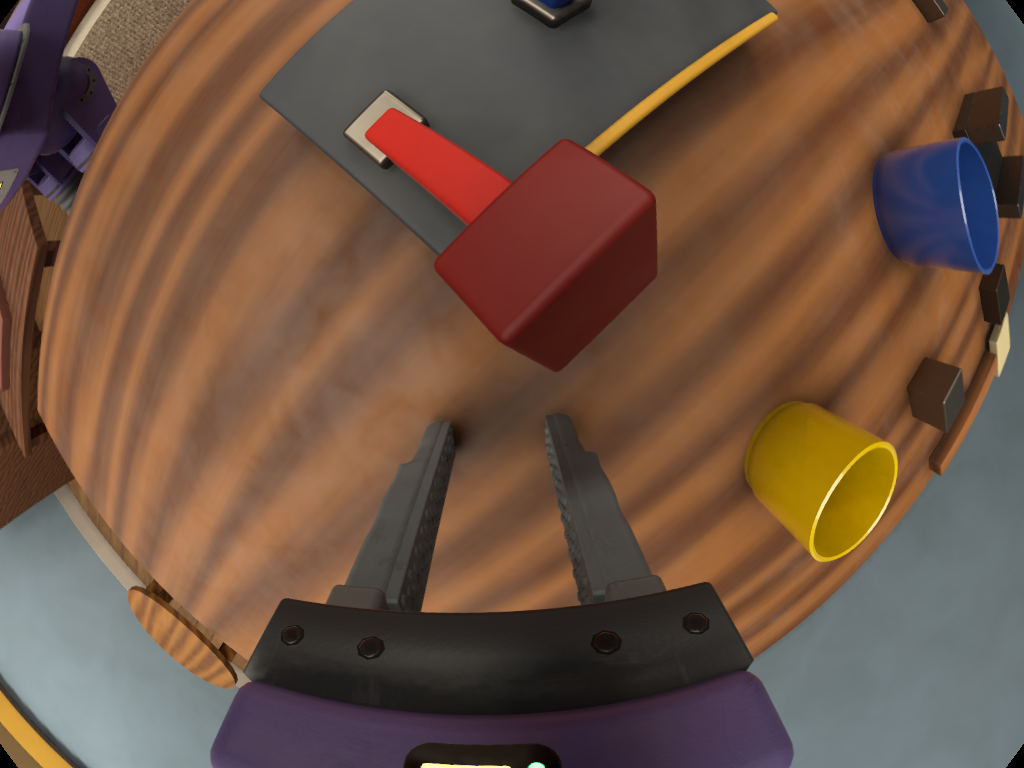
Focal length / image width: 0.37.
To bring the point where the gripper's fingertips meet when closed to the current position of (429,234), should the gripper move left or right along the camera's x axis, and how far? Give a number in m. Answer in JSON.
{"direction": "left", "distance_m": 0.021}

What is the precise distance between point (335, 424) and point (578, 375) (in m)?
0.116

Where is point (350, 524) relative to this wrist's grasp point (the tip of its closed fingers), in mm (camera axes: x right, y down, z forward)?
(-82, 53, 16)

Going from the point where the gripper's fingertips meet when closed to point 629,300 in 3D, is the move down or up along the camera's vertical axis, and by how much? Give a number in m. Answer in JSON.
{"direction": "up", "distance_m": 0.042}

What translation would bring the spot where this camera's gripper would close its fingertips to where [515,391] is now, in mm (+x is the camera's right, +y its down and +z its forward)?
(7, -20, -4)

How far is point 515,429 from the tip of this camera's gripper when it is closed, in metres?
0.008

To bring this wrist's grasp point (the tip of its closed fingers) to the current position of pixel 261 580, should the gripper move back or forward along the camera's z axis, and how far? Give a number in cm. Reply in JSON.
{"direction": "forward", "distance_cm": 3.3}

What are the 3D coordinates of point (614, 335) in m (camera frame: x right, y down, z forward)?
(0.044, -0.021, 0.156)

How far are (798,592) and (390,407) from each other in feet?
1.075

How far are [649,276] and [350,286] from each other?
12.4 centimetres

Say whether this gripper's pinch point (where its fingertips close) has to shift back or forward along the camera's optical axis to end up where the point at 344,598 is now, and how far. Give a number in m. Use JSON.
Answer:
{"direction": "back", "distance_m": 0.102}

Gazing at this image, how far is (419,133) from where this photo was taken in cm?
8.7

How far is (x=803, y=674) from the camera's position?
1.073 metres

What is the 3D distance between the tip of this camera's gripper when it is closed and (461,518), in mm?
51

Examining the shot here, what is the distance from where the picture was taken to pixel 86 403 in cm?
16.5

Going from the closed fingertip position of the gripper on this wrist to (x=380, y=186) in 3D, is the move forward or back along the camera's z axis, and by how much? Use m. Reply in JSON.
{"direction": "back", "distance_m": 0.059}

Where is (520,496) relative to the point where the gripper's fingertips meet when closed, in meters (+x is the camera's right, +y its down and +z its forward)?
(0.010, 0.031, 0.010)

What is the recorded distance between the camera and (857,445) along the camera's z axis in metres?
0.107

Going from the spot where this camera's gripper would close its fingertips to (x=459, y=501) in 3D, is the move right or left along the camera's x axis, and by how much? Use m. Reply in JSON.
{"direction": "left", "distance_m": 0.020}

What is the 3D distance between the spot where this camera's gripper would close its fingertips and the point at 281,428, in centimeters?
11.2
